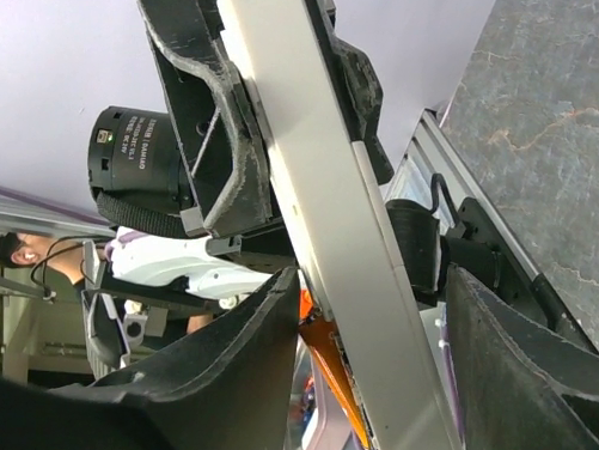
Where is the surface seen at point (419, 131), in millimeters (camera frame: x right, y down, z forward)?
(173, -135, 723)

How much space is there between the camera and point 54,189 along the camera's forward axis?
2.472 ft

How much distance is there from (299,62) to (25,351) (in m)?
6.322

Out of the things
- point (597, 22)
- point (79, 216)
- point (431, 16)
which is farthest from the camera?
point (79, 216)

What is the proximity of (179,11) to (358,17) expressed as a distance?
0.488 m

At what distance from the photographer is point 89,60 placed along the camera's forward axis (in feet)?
2.133

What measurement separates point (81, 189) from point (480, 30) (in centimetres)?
58.2

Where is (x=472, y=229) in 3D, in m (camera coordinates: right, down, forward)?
(0.184, 0.005, 0.526)

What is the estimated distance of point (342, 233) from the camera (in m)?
0.129

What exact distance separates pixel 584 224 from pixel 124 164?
333 millimetres

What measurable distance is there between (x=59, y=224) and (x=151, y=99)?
8.93 inches

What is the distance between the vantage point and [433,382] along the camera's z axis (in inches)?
5.25

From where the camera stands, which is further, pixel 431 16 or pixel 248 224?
pixel 431 16

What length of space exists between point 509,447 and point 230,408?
42mm

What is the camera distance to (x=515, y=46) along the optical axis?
52.3 centimetres

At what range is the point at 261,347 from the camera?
0.099 metres

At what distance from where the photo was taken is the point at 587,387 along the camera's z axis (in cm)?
6.1

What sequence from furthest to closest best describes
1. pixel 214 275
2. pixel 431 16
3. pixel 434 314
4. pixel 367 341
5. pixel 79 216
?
pixel 79 216, pixel 431 16, pixel 434 314, pixel 214 275, pixel 367 341

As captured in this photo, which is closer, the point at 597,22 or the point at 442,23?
the point at 597,22

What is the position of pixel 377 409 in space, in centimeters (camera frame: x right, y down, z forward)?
(2.1, 4.8, 13.4)

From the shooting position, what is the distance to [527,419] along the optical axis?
0.064 metres

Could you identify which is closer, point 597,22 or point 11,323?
point 597,22

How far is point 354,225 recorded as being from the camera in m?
0.129
